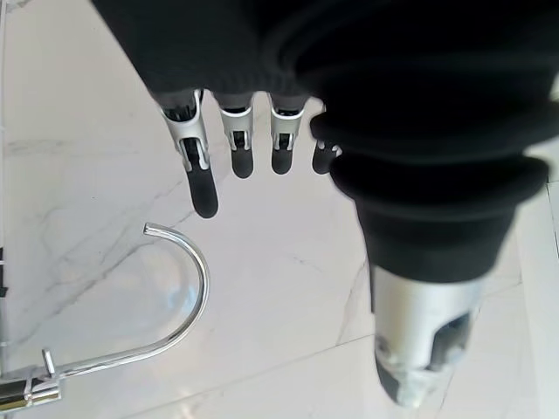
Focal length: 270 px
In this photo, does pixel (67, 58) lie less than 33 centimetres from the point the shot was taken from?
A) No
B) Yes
A
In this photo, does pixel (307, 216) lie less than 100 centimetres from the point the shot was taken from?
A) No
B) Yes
B
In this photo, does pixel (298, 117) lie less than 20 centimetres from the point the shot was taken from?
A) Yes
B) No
A
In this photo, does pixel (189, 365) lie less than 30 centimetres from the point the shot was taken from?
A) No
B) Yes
A
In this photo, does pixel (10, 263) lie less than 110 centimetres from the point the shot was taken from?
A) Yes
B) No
A
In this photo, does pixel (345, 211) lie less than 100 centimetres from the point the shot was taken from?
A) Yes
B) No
A
